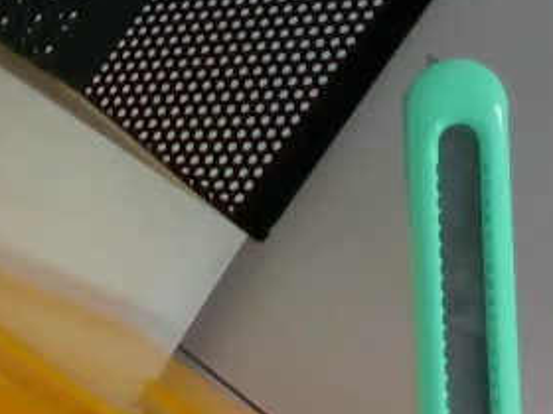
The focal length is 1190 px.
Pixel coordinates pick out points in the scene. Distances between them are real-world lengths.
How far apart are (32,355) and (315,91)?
0.257ft

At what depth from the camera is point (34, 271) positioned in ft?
1.18

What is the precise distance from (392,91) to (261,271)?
0.08 m

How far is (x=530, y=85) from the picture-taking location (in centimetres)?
42.2

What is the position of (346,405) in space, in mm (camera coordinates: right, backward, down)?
(24, -423, 69)

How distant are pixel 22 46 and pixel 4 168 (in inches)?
6.02

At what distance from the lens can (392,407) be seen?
416 mm

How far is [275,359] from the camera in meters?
0.44

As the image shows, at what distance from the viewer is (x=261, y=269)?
17.68 inches

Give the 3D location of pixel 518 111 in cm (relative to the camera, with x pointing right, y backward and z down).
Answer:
(8.3, -42.1, -3.3)

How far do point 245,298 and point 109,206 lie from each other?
0.09 meters

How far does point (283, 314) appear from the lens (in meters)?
0.44

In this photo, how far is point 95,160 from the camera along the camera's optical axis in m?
0.36

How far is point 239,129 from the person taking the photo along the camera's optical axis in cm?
24.1

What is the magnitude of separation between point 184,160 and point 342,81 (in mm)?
36

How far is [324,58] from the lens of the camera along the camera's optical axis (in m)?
0.24

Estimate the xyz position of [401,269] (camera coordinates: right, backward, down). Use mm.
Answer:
(44, -426, 22)
